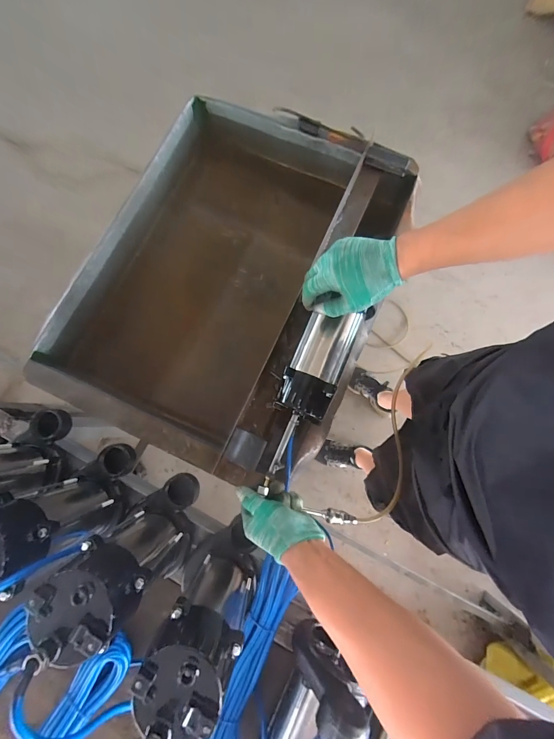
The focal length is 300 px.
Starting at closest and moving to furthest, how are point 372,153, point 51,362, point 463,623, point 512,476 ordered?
1. point 512,476
2. point 372,153
3. point 51,362
4. point 463,623

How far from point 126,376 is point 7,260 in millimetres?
1282

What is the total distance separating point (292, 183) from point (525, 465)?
82.5 cm

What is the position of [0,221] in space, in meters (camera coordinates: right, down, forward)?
(-1.305, -0.700, 1.433)

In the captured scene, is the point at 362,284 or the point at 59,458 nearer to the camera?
the point at 362,284

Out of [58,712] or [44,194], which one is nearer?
[58,712]

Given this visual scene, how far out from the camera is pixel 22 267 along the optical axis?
1528mm

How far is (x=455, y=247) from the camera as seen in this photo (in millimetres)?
356

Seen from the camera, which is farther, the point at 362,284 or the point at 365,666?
the point at 362,284

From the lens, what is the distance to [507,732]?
22.0 cm

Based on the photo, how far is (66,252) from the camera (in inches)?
63.90

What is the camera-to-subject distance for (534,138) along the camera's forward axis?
146.6cm

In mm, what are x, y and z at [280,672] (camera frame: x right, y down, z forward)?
(6, 480, 480)

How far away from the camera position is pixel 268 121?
692 mm

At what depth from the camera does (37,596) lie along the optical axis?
11.62 inches

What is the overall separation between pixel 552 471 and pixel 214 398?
0.731 metres

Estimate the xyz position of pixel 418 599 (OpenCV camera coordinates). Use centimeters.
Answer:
(56.1, 91.0, 119.9)

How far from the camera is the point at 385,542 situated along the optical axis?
1212mm

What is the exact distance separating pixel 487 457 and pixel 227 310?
619mm

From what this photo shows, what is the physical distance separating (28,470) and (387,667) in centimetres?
54.7

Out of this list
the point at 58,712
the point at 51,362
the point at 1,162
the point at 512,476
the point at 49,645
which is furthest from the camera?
the point at 1,162

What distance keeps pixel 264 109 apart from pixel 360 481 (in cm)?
194.2

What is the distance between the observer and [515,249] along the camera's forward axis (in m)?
0.345
